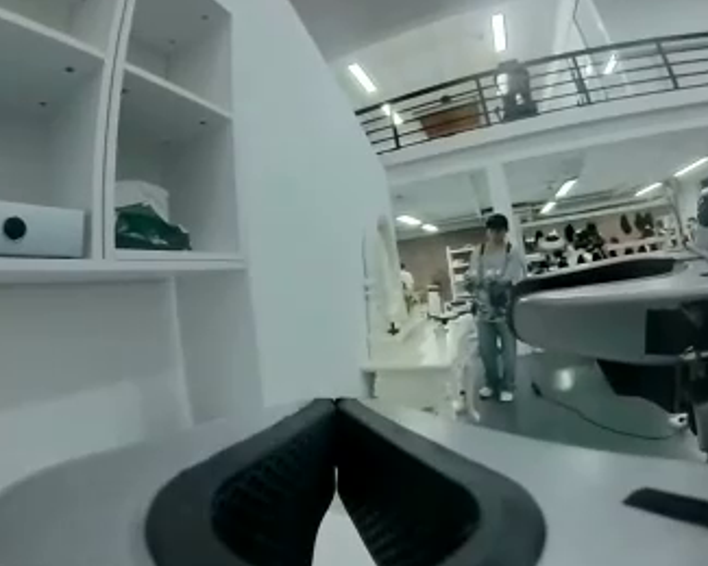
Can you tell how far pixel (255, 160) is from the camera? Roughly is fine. 1.0 m.
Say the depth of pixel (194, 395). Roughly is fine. About 0.7 m from the camera.
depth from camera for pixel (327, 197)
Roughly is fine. The camera is 1.5 m from pixel (327, 197).
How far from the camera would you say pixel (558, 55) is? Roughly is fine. 3.3 m from the camera.
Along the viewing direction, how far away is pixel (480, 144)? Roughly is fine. Somewhere near 3.6 m.
